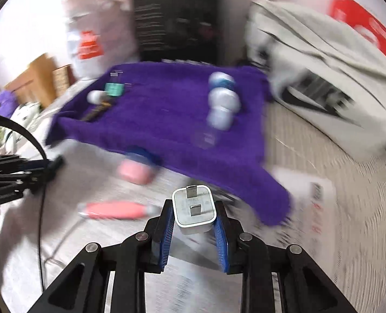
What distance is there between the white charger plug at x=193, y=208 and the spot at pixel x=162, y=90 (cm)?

The segment joining the white charger plug at x=193, y=208 and the spot at pixel x=162, y=90 has a length of 25 centimetres.

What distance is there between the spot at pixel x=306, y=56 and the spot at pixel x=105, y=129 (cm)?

The segment joining the spot at pixel x=306, y=56 and the spot at pixel x=105, y=129 has a length of 30 centimetres.

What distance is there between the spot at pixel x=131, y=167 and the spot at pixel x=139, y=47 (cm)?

The segment joining the spot at pixel x=131, y=167 and the spot at pixel x=139, y=47 has a length of 35 centimetres.

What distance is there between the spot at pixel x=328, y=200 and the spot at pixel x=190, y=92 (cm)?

The segment joining the spot at pixel x=328, y=200 and the spot at pixel x=190, y=92 has a length of 26 centimetres.

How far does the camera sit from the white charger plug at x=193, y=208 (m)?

The distance from the camera to the white charger plug at x=193, y=208 is 0.10 metres.

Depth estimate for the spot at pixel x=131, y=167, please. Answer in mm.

Relative to the camera, the spot at pixel x=131, y=167 sits at a depth of 166 millimetres.

